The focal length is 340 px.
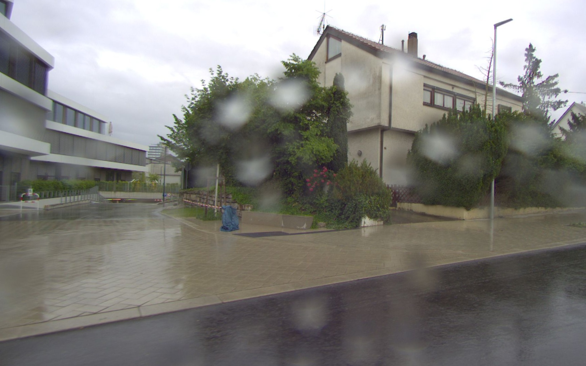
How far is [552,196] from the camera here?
55.4 feet

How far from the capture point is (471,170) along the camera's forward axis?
42.5 feet

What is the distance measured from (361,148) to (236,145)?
638 centimetres

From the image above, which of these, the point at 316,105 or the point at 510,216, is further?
the point at 510,216

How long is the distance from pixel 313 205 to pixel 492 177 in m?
9.48

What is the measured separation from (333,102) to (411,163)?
4.58m

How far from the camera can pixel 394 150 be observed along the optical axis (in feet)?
54.1

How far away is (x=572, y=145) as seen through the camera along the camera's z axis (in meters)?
17.1

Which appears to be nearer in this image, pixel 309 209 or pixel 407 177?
pixel 309 209

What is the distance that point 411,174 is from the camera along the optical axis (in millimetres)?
14451

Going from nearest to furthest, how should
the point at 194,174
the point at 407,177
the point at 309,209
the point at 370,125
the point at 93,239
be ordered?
1. the point at 93,239
2. the point at 309,209
3. the point at 407,177
4. the point at 370,125
5. the point at 194,174

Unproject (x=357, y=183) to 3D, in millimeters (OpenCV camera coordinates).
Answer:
(2107, 25, 10955)

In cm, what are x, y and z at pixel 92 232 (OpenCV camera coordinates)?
(-544, 129, 933)

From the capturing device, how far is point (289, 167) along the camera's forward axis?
12.9 meters

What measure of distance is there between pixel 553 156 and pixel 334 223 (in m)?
12.2

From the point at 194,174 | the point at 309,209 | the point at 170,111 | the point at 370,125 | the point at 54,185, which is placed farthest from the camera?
the point at 54,185

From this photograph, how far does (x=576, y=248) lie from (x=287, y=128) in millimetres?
16386

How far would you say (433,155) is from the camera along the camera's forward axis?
13.9m

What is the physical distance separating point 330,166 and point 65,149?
50.9 m

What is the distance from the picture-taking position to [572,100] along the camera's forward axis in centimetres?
3558

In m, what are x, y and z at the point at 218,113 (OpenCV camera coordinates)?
(-2.86, -2.60, 13.18)

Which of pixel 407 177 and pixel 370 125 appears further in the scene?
pixel 370 125

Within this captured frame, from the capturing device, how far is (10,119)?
94.3 feet
